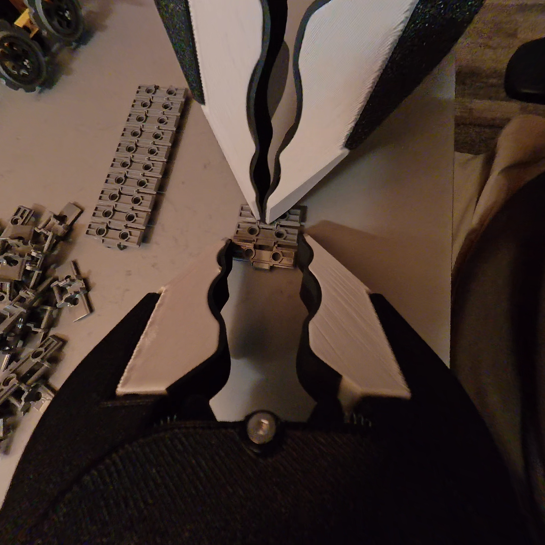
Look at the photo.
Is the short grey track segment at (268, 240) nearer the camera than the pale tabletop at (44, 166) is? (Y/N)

Y

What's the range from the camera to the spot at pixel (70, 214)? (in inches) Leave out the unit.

6.6

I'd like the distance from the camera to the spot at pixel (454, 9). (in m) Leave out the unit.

0.059

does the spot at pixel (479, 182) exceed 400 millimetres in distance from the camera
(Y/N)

N

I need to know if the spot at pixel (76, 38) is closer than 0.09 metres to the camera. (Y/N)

N

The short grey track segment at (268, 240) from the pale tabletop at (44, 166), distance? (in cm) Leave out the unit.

17.5

